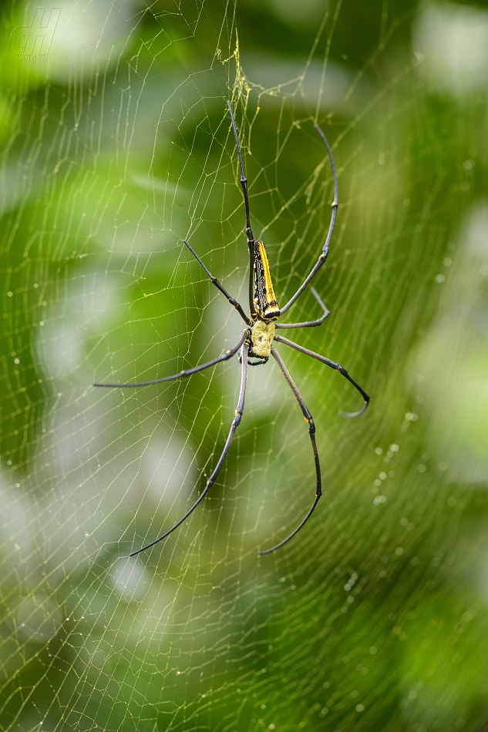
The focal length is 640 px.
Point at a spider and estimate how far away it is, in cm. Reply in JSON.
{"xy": [263, 341], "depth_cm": 22.0}
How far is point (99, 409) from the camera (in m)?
0.22
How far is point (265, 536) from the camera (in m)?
0.27
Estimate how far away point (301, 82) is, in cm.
26.7
